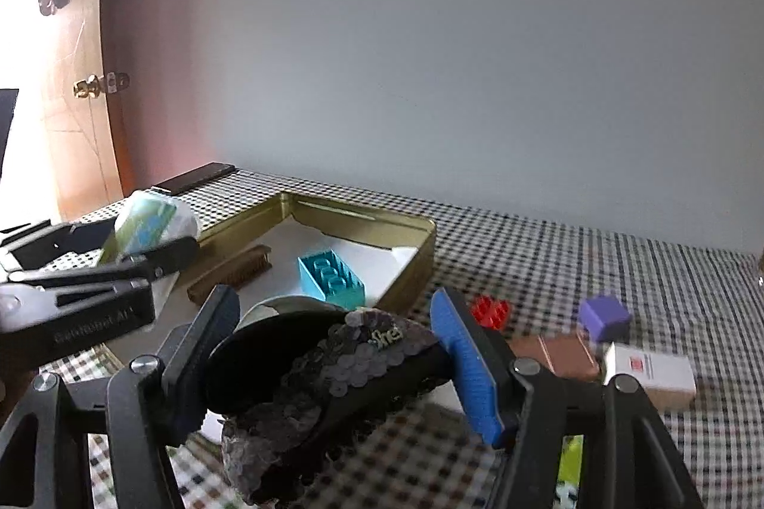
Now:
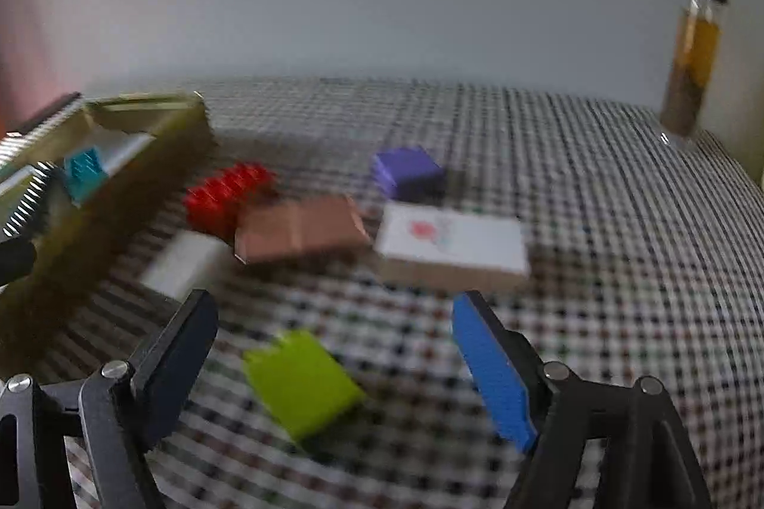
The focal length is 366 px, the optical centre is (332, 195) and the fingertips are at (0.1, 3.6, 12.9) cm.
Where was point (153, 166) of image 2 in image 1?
[407, 286]
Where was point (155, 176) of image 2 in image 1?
[405, 294]
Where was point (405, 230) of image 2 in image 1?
[628, 365]
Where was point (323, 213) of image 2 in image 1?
[563, 350]
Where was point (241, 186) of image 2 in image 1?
[500, 319]
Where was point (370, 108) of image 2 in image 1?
[554, 254]
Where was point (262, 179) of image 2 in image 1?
[506, 312]
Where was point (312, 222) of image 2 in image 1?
[557, 356]
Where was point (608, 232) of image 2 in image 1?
[728, 363]
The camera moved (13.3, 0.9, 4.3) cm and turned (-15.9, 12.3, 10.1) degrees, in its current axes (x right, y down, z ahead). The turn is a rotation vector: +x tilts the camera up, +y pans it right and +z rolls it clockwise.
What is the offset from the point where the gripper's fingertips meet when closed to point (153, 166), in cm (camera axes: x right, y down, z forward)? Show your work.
Same point in image 1: (407, 286)
Lens distortion: too large to triangulate
Depth ~ 24.7 cm
Right of the camera ~ -13.2 cm
Down from the camera ~ -2.1 cm
Offset = (right, down, depth) - fingertips = (-13.2, -2.1, 24.7) - (0.1, 3.6, 12.9) = (-13.3, -5.7, 11.8) cm
Would the fingertips close on that exact spot? no
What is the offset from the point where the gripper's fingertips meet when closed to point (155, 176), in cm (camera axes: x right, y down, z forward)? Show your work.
Same point in image 1: (405, 294)
Lens distortion: too large to triangulate
Depth ~ 25.0 cm
Right of the camera ~ -13.2 cm
Down from the camera ~ -1.4 cm
Offset = (right, down, depth) - fingertips = (-13.2, -1.4, 25.0) - (0.1, 3.6, 12.9) = (-13.3, -5.0, 12.1) cm
Would the fingertips close on that exact spot? no
